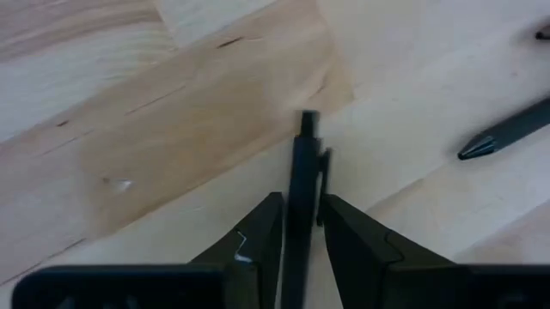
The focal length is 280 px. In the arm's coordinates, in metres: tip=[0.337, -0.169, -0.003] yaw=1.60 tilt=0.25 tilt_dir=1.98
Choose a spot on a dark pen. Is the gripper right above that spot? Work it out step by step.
Dark pen: at (299, 202)
Spot straight below the gripper: (303, 206)
Error right in the picture ≈ -0.004 m
Error up in the picture ≈ 0.005 m
Picture right, in the arm's axes = (cos(yaw), sin(yaw)) = (cos(1.60), sin(1.60)) = (-0.029, 1.000)
Picture up, in the arm's axes = (-sin(yaw), cos(yaw)) = (-1.000, -0.029)
Move = error right × picture right + error up × picture up = -0.004 × (-0.029, 1.000) + 0.005 × (-1.000, -0.029) = (-0.005, -0.004) m
Goal = tip + move = (0.337, -0.169) + (-0.005, -0.004) = (0.332, -0.173) m
Length of the move = √((-0.005)² + (-0.004)²) = 0.006 m
Lined up (within 0.02 m)? 0.006 < 0.02, so yes
